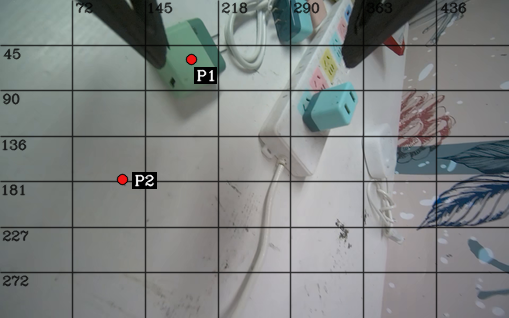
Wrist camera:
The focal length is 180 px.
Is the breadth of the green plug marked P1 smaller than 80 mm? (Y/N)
Y.
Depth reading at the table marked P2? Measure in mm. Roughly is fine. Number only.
126
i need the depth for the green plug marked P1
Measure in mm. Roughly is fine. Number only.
135
